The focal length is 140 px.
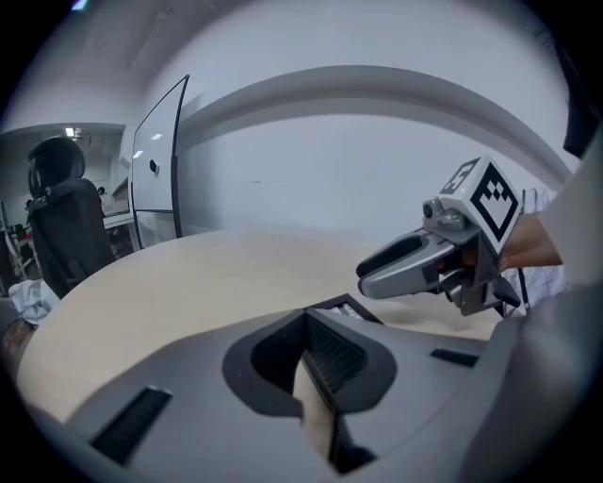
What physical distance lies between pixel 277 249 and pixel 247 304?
0.243 metres

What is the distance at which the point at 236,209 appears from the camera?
2.825 ft

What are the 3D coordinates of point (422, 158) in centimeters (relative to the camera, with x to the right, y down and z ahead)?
(54.0, -36.7, 45.8)

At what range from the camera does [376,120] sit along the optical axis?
1.572 feet

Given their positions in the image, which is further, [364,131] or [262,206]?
[262,206]

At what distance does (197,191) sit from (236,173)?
1.462 feet

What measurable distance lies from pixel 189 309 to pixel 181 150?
4.813 feet

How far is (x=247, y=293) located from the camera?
0.773 ft

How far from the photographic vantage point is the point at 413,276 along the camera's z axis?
0.347 ft

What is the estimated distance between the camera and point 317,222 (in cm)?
70.6

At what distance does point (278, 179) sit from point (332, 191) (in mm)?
291

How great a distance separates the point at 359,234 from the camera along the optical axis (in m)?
0.646

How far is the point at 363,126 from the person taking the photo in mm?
509

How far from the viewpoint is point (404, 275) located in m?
0.109

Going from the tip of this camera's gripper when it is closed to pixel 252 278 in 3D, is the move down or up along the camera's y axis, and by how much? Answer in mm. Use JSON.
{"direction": "down", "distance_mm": 26}

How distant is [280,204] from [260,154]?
311mm

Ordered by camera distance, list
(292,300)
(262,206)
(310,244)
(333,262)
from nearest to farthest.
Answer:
(292,300)
(333,262)
(310,244)
(262,206)

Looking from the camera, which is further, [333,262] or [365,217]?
[365,217]

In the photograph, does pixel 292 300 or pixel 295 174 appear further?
pixel 295 174

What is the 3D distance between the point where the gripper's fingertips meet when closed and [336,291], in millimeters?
158

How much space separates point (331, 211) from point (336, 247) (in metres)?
0.256

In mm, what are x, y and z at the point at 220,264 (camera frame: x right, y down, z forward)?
(-201, 60, 329)

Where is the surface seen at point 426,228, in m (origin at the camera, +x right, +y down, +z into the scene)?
(0.159, -0.015, 0.144)

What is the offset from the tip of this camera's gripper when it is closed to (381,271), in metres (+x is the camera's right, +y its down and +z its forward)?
(0.071, -0.024, 0.017)

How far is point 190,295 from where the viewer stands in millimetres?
209

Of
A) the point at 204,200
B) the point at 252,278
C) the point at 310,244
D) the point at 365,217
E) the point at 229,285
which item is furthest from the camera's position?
the point at 204,200

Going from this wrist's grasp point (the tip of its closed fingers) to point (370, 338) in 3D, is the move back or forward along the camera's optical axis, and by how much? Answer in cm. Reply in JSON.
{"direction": "back", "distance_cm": 5.3}
